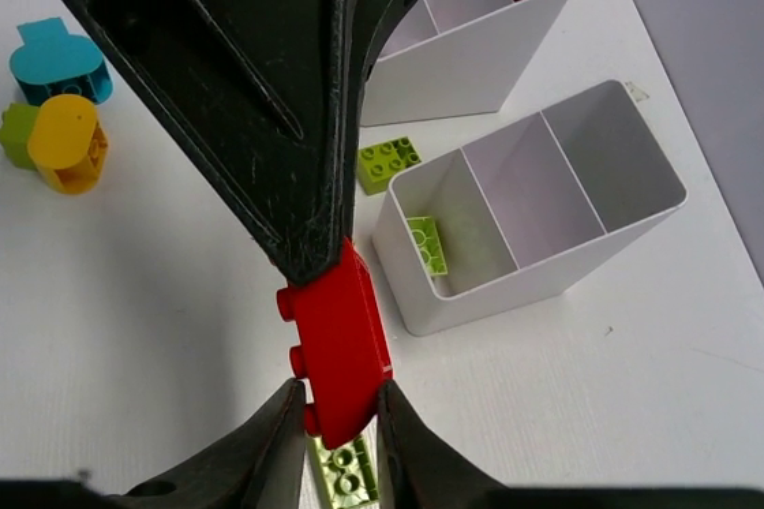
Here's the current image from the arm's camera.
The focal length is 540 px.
L/R of the green brick at pixel (x=423, y=228) w.r.t. gripper: Right
L/R offset to the white container at pixel (x=538, y=201): Right by 4.8 inches
the red lego distance (gripper tips): 0.7 inches
axial distance tip to the white container at pixel (x=538, y=201): 8.5 inches
